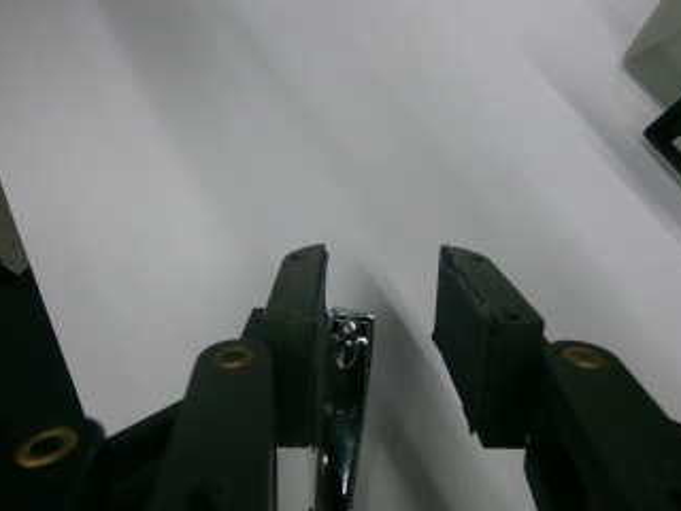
Query: How far back from the lens is pixel (599, 71) (inches)?
Result: 5.6 inches
Query: How far is pixel (616, 158) from where the picture was taken (inches)?
Result: 5.2 inches
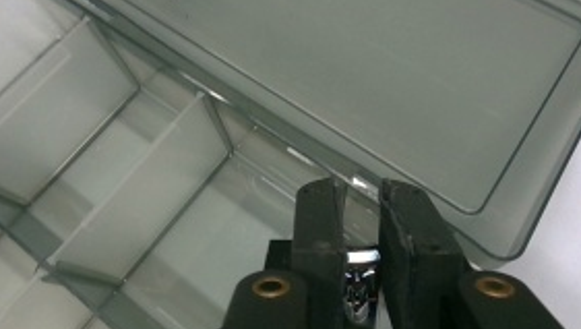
Query: How far back from the lens is pixel (166, 288) (inches)?
Result: 6.1 inches
Query: How far is pixel (240, 67) from where the picture was taken (inches)?
Result: 7.1 inches
